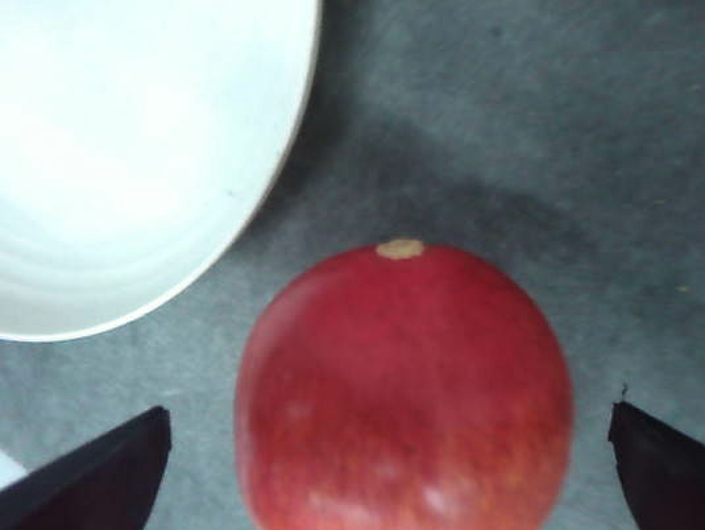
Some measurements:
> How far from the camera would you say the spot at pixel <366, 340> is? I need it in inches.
I'd say 4.5 in.
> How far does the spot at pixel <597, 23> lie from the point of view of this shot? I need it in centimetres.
It's roughly 15.3 cm from the lens.
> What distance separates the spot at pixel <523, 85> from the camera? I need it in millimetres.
Estimated at 161 mm.
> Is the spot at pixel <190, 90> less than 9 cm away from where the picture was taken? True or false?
false
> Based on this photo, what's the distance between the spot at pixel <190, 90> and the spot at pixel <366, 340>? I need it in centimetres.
I get 11.5 cm.
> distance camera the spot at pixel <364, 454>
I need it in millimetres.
Close to 107 mm.
